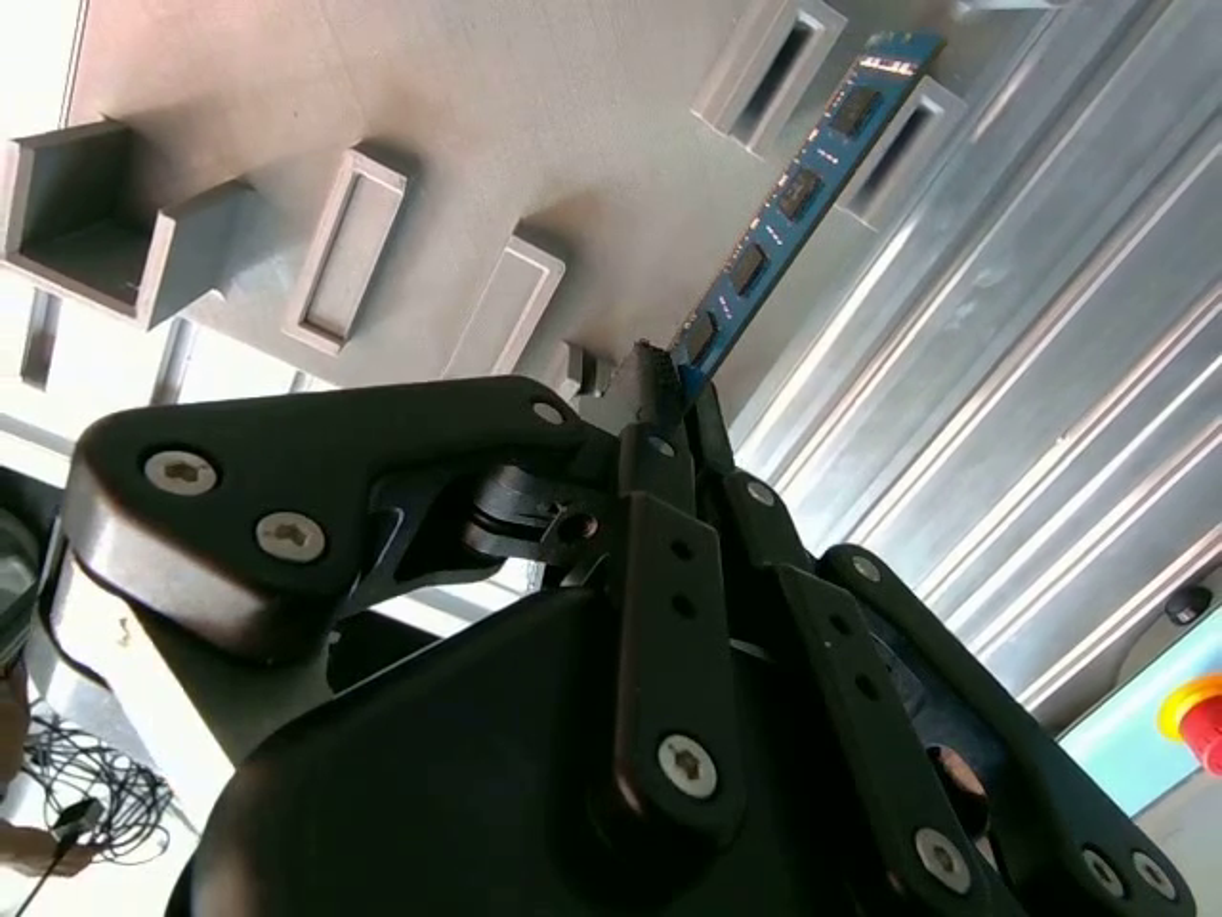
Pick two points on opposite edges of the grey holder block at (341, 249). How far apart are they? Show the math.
Real size ≈ 1.8 cm
Endpoints: (313, 238), (377, 263)
Apparent size = √((377 − 313)² + (263 − 238)²) = 69 px
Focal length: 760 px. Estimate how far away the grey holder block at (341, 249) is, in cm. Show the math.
Distance = focal length × real size ÷ apparent size = 760 × 1.8 ÷ 69 = 19.8 cm
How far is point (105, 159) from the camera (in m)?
0.198
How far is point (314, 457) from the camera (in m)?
0.087
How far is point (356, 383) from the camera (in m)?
0.240
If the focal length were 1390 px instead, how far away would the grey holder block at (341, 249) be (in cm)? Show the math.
Distance = focal length × real size ÷ apparent size = 1390 × 1.8 ÷ 69 = 36.3 cm
